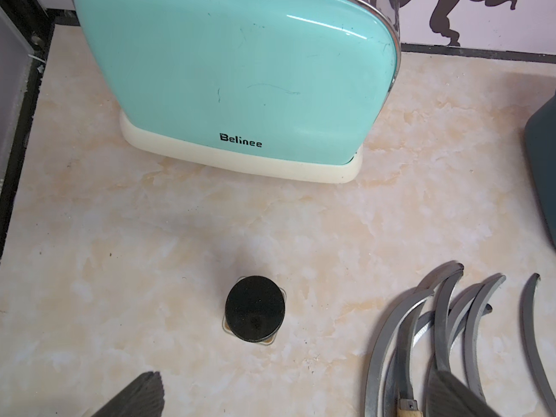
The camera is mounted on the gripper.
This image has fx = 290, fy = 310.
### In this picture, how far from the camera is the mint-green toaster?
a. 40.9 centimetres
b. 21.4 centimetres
b. 21.4 centimetres

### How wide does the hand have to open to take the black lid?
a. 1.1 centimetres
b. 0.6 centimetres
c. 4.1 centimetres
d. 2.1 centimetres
c. 4.1 centimetres

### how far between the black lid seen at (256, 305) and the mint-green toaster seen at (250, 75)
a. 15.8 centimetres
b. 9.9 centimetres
a. 15.8 centimetres

